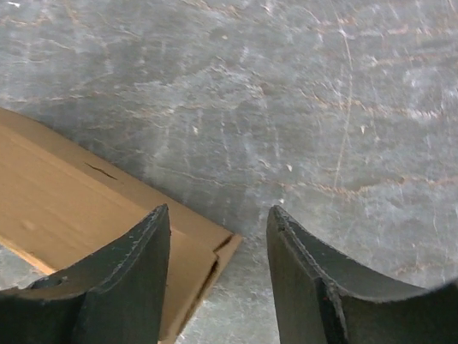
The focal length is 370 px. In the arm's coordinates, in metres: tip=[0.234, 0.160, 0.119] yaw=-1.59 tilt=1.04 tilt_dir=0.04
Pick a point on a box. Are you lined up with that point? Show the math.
Box: pixel (13, 178)
Where the gripper would land if it went straight down: (237, 218)
Offset right in the image ≈ -0.097 m
Offset up in the image ≈ 0.016 m
Image right, in the arm's axes = (cos(yaw), sin(yaw)) = (cos(-1.59), sin(-1.59)) = (-0.019, -1.000)
Image up, in the arm's axes = (-sin(yaw), cos(yaw)) = (1.000, -0.019)
Move = offset right × image right + offset up × image up = -0.097 × (-0.019, -1.000) + 0.016 × (1.000, -0.019) = (0.018, 0.097) m
Goal = tip + move = (0.234, 0.160) + (0.018, 0.097) = (0.252, 0.257) m
Length of the move = √(0.018² + 0.097²) = 0.099 m
Lined up (within 0.02 m)? 0.099 ≥ 0.02, so no
